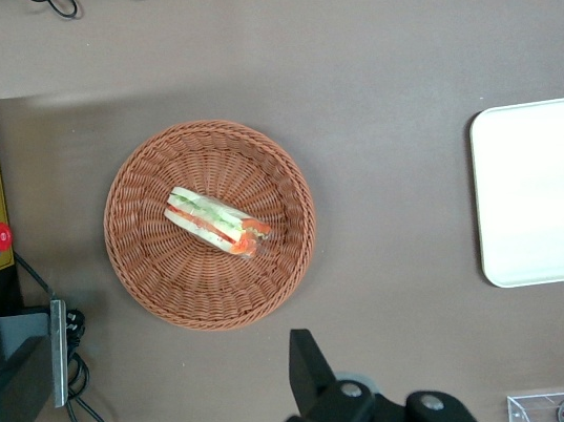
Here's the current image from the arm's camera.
Holding which one near the lens would let the robot see less of the scene, the sandwich at (213,220) or the basket at (154,287)?
A: the sandwich B: the basket
Answer: B
Which would hide a smaller part of the camera image when carried close to the lens, the sandwich at (213,220) or the basket at (154,287)?
A: the sandwich B: the basket
Answer: A
To find the basket at (154,287) in a copy of this photo flipped top-to-bottom, should you look on the left or right?
A: right B: left
Answer: B
Imagine arms parked at each side of the frame. Which arm, right or left, would need to stretch more to reach the basket at (154,287)?
A: right B: left
Answer: A
